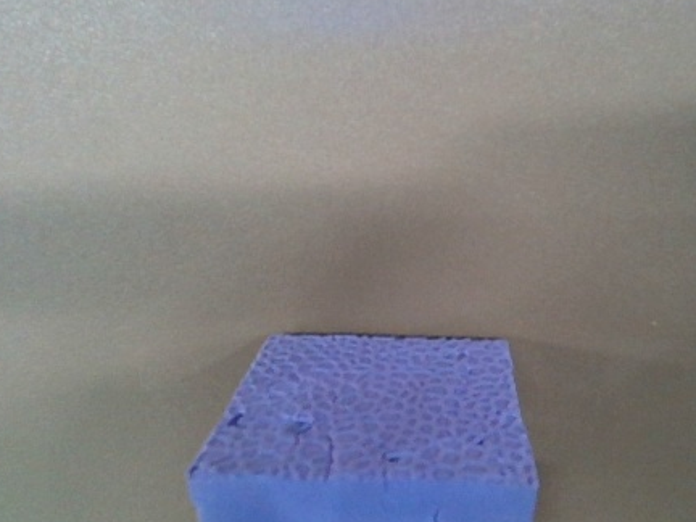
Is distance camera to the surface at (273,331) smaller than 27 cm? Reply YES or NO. YES
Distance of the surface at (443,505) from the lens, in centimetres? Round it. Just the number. 10
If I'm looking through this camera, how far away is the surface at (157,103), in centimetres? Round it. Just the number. 15
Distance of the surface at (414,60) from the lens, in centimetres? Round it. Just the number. 14
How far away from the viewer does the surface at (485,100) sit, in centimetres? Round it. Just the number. 14
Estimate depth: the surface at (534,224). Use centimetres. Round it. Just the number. 14
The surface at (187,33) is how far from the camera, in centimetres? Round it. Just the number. 14
